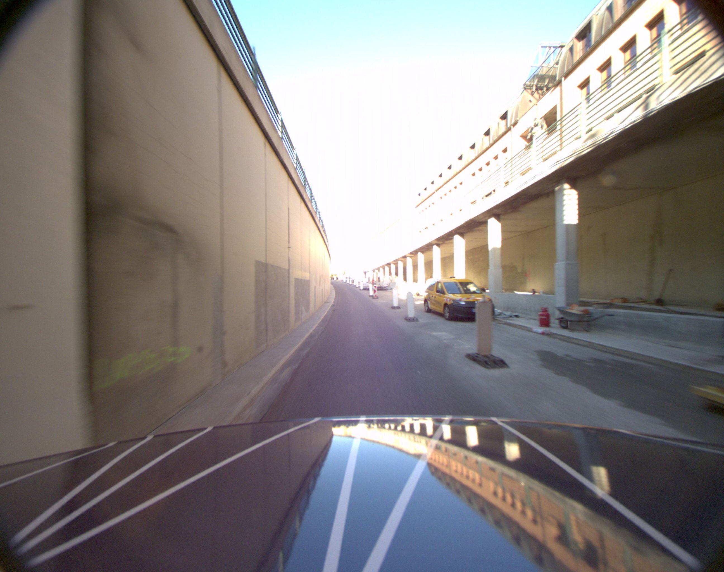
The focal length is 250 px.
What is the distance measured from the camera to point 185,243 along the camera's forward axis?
3176 mm

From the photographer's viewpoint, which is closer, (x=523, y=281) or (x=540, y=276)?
(x=540, y=276)

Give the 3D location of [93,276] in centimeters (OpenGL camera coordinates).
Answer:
(-219, 10, -206)

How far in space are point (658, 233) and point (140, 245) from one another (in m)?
15.2

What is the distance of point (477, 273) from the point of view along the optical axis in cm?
2308

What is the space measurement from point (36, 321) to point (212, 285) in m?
2.08

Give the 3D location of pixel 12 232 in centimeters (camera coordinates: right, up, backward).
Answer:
(-220, 35, -160)

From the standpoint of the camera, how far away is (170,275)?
291 cm

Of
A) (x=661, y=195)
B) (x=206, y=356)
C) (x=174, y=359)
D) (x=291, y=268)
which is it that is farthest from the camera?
(x=661, y=195)

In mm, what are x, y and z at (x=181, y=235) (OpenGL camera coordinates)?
(-2218, 647, -3104)

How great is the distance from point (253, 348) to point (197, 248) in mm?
2587

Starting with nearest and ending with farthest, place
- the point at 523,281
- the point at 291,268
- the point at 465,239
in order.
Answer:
1. the point at 291,268
2. the point at 523,281
3. the point at 465,239

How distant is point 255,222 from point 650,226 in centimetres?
1416

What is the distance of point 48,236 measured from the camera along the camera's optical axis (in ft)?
5.83

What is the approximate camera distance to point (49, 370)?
1.76m

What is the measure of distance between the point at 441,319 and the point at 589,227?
872 cm

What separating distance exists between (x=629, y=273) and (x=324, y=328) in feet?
42.3

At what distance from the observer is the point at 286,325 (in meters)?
7.67

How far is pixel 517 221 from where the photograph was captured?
13.8 meters

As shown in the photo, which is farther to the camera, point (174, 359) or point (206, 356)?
point (206, 356)

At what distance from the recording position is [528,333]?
8.11 metres

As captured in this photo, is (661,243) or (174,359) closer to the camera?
(174,359)

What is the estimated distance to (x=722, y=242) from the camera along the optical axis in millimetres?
7943
